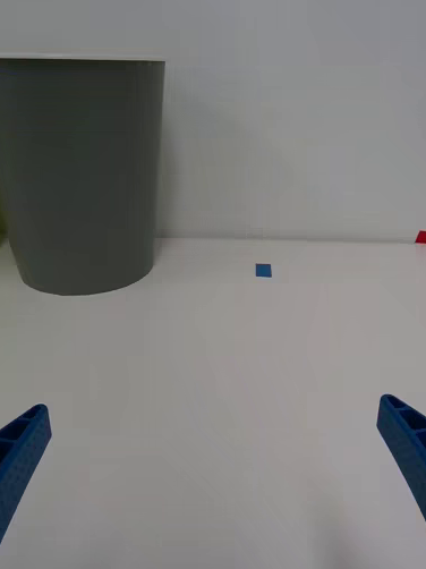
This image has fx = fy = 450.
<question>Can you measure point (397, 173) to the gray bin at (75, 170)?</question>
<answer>Approximately 16 inches.</answer>
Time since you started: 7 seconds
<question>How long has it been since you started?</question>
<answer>It has been 7 seconds since I started.</answer>
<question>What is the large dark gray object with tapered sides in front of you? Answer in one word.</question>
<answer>Bin</answer>
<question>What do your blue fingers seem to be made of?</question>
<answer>They seem to be made of plastic.</answer>
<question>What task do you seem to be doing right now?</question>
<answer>Unclear; nothing is being held</answer>
